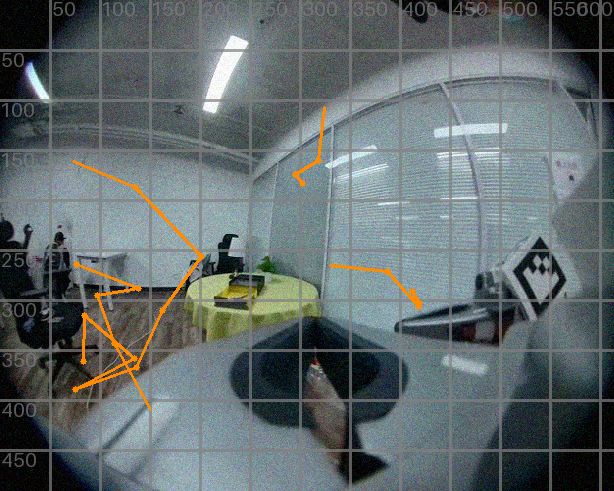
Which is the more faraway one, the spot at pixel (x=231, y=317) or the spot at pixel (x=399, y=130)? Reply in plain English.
It's the spot at pixel (x=399, y=130).
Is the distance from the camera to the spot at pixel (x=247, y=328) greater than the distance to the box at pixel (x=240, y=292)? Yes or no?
no
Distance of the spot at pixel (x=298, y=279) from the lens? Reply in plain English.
I'd estimate 144.7 cm.
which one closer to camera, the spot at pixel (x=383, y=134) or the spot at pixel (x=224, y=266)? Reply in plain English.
The spot at pixel (x=383, y=134) is nearer.
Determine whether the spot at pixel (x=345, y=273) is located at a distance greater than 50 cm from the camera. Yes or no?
yes
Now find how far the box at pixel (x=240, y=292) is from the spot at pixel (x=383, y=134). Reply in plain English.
About 159.0 cm apart.
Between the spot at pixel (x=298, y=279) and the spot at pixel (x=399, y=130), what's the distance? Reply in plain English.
Approximately 157.7 cm.
